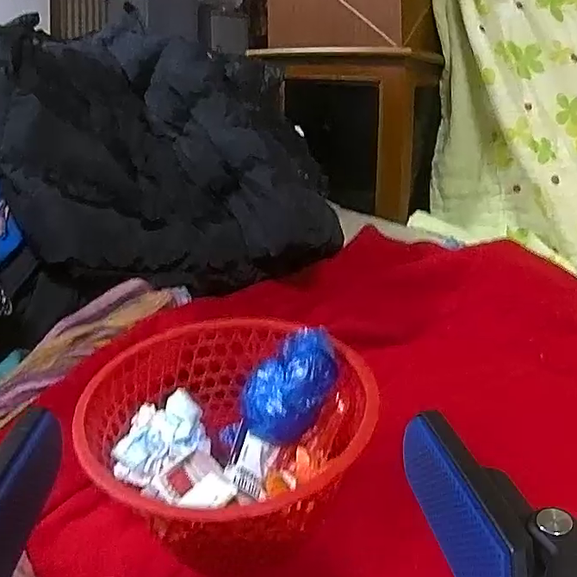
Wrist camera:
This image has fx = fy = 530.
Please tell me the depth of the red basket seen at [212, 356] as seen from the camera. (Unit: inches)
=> 20.1
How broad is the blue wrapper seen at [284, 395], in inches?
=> 2.5
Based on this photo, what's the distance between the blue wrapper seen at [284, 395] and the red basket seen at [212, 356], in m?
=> 0.111
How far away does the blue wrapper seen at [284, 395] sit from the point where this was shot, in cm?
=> 42.0
